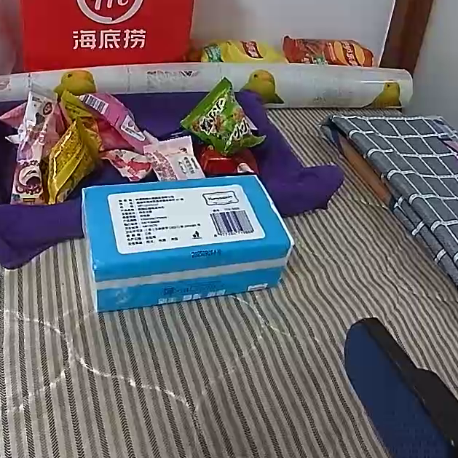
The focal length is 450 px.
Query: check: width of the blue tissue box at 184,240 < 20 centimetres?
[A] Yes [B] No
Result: [A]
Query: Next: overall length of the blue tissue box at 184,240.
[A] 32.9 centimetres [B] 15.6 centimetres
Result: [B]
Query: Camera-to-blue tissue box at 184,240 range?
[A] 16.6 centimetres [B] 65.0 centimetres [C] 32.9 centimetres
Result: [C]
